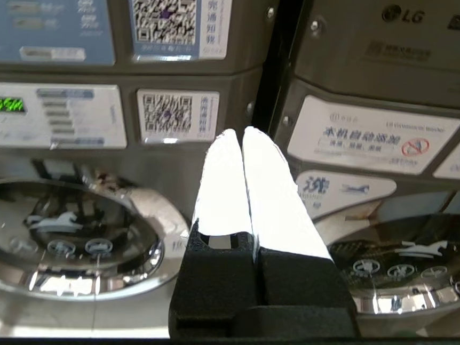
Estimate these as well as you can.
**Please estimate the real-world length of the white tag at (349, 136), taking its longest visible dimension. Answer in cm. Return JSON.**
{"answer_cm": 19.1}

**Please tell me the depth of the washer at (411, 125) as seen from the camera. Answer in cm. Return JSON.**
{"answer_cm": 42.4}

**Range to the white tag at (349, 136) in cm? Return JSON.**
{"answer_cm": 44.4}

